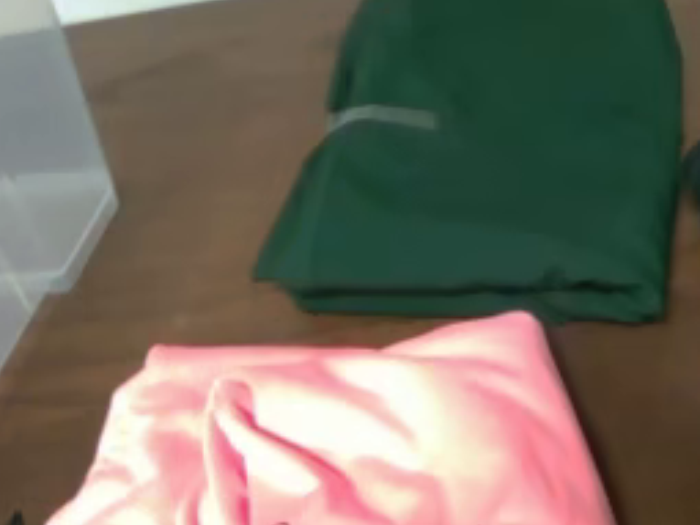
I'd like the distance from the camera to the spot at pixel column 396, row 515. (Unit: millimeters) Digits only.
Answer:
228
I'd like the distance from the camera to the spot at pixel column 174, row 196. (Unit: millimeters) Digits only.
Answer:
438
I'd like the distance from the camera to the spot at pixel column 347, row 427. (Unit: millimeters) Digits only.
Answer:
259
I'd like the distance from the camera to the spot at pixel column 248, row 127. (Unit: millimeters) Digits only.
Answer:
476
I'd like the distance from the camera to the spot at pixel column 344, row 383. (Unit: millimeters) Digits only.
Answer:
276
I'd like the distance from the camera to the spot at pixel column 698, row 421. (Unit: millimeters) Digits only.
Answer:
268
